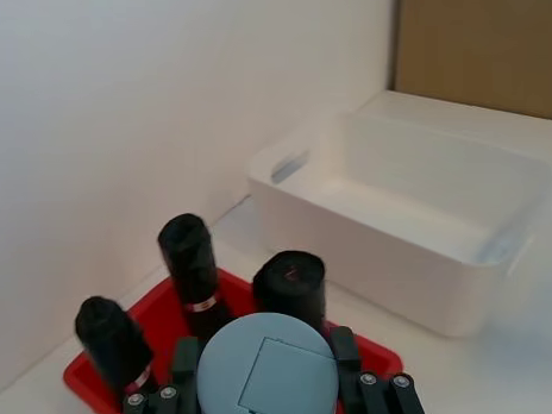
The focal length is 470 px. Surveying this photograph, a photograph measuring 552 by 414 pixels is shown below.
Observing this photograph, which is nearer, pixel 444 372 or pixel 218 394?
pixel 218 394

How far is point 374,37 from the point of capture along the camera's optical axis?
0.866 metres

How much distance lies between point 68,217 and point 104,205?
43 mm

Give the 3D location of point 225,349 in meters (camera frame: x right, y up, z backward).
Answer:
(-0.019, -0.053, -0.174)

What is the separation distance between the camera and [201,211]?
631 millimetres

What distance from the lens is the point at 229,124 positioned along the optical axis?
0.621 m

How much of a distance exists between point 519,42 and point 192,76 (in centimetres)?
55.7

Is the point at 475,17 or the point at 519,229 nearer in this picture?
the point at 519,229

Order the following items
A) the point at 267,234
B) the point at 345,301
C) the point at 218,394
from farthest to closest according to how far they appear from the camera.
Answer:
1. the point at 267,234
2. the point at 345,301
3. the point at 218,394

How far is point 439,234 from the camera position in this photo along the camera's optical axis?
1.958ft

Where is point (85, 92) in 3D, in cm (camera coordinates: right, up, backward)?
(-18.4, 11.0, -43.7)

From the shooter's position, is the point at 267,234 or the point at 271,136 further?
the point at 271,136

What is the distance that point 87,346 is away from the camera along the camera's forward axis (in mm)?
323

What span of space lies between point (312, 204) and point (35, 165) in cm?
27.0

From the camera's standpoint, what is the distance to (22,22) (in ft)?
1.221

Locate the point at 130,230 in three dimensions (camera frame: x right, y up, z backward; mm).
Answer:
(-170, -27, -538)

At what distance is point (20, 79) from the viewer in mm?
385

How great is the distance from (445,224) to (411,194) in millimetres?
58

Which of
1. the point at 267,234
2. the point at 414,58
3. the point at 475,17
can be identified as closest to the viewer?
the point at 267,234

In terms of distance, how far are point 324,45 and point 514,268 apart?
16.80 inches

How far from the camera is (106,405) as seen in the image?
1.217 feet

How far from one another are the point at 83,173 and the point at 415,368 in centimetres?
37.7

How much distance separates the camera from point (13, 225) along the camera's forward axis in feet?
1.375
